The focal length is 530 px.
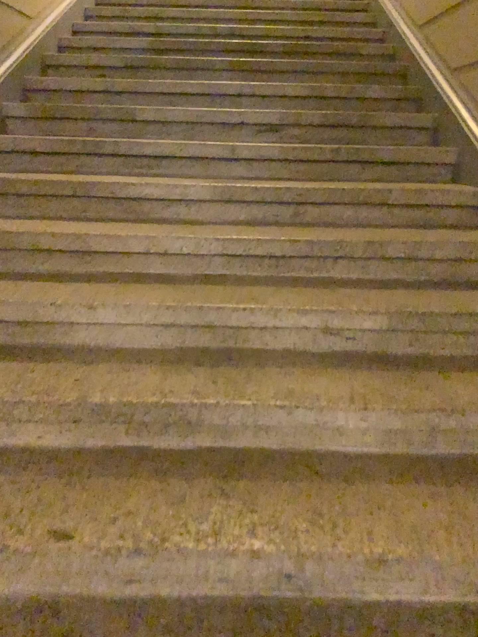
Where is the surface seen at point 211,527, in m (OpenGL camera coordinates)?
(-0.06, -0.46, -1.11)

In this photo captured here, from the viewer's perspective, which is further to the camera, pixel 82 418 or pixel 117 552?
pixel 82 418

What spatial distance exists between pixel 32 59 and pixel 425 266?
104 inches

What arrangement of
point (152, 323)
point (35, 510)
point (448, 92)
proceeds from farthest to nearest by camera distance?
point (448, 92) → point (152, 323) → point (35, 510)

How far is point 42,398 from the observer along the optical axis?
136 centimetres

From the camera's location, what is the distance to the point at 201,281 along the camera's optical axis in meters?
1.82

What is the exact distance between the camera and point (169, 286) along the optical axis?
5.77 ft

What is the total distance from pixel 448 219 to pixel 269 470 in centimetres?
126

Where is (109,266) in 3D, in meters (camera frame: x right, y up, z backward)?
(-0.45, 0.16, -1.84)

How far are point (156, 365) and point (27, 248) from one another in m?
0.74

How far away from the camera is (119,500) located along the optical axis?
1.18 metres

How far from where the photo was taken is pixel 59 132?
2512 mm

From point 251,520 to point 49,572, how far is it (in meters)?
0.42

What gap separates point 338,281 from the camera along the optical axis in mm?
1847

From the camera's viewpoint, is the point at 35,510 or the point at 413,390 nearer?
the point at 35,510

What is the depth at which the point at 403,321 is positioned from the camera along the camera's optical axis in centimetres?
162

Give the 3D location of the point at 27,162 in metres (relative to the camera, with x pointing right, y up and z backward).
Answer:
(-0.93, 0.66, -2.31)

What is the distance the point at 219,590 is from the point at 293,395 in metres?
0.50

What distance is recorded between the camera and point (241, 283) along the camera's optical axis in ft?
5.90

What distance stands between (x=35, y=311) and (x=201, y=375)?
0.56m

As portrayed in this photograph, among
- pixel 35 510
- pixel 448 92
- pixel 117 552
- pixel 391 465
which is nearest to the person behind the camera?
pixel 117 552

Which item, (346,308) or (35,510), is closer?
(35,510)

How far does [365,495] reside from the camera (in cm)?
123
